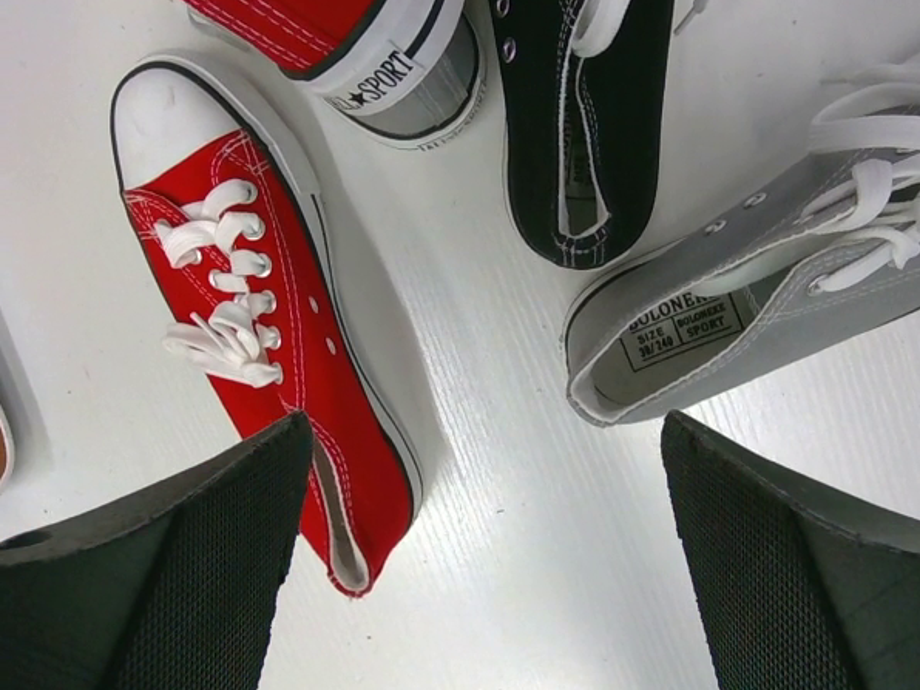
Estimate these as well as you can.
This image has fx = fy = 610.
> To slide the red shoe @ <218, 179> until it touches the grey sneaker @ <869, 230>, which way, left or right, must the red shoe @ <218, 179> be pushed as seen in the image?
right
> Suppose the photo fades out column by column, beginning on the left. Is the grey sneaker gone before the middle of the picture?
no
> Suppose a caption reads 'the red shoe @ <218, 179> appears on the right side of the black shoe @ <584, 90>'. Is the caption in error?
yes
> Picture a shutter sliding down over the image from the top. Which gets covered first: the grey sneaker or the black shoe @ <584, 90>?
the black shoe
